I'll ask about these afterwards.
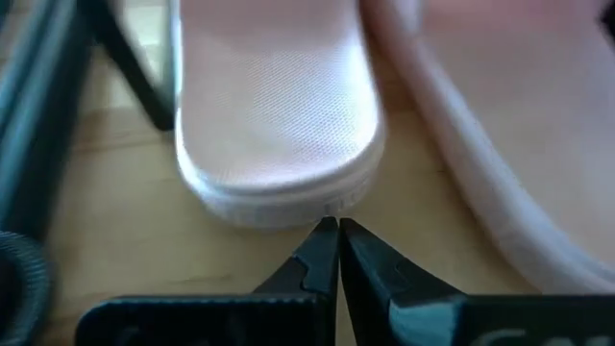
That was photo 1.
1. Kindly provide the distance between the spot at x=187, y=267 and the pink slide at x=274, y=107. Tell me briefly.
Close to 68 mm.
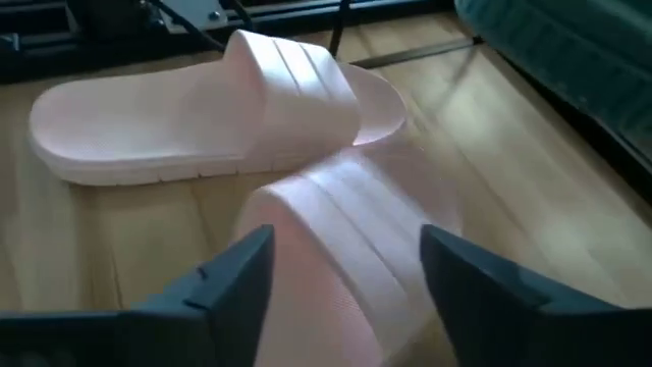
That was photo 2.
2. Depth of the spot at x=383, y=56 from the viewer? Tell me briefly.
Roughly 338 mm from the viewpoint.
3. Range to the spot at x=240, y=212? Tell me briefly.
Around 220 mm.
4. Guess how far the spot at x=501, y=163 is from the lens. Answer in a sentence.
It's about 288 mm away.
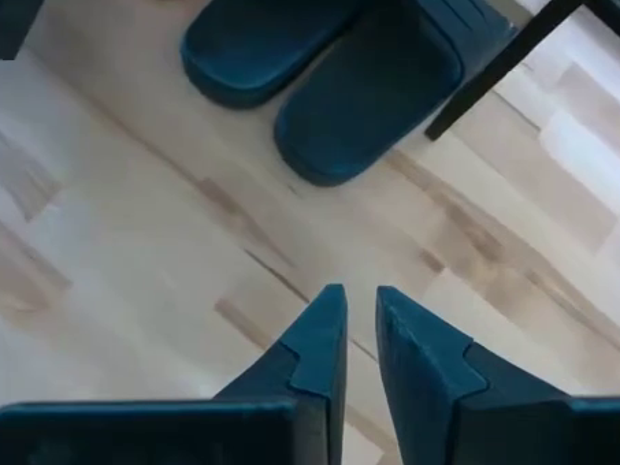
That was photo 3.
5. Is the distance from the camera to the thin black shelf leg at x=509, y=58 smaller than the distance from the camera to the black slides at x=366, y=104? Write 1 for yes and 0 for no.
1
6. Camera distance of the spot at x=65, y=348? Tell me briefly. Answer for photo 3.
Around 289 mm.
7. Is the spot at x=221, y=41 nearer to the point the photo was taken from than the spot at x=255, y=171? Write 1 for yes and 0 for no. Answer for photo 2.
0
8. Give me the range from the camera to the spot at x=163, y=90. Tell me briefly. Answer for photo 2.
About 243 mm from the camera.
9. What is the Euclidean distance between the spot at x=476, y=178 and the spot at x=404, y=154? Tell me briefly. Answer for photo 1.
Best guess: 33 mm.
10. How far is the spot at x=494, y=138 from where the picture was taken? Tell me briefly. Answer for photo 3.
Close to 352 mm.
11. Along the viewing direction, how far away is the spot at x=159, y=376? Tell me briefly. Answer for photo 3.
292 mm.
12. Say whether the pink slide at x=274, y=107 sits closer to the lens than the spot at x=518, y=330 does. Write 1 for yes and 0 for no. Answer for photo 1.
0
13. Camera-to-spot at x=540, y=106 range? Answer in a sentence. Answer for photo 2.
The depth is 340 mm.
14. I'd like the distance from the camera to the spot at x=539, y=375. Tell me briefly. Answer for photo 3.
Looks like 325 mm.
